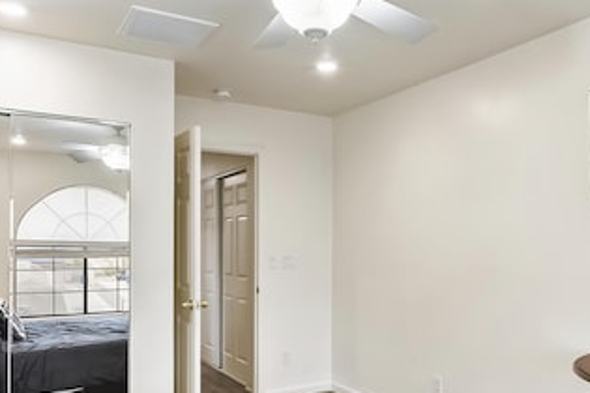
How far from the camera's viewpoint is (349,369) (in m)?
4.80

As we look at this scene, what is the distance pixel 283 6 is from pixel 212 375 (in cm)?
459

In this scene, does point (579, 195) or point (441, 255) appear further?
point (441, 255)

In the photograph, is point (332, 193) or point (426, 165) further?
point (332, 193)

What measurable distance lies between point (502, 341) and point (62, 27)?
3.10 m

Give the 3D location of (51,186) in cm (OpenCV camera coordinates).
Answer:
(-140, -4, 341)

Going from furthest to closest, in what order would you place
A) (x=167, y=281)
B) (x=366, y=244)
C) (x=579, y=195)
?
(x=366, y=244), (x=167, y=281), (x=579, y=195)

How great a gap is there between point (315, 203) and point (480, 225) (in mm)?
1900

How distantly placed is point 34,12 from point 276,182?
2375 mm

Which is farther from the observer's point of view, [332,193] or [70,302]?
[332,193]

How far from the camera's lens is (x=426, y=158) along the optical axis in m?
4.03

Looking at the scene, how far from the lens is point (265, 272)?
485 centimetres

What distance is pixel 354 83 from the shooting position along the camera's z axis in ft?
13.6

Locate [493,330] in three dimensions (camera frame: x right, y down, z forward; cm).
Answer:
(126, 85, 334)

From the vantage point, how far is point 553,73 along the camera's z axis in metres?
3.06

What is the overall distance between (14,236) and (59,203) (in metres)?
0.30

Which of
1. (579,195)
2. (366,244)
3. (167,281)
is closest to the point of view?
(579,195)

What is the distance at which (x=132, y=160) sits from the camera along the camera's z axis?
11.6ft

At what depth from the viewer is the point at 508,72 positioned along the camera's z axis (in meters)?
3.35

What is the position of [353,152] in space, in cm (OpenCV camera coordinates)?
(53, -37, 490)

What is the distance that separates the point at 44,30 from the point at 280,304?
108 inches

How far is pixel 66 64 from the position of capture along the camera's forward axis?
344 cm

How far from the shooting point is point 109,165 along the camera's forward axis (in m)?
3.51
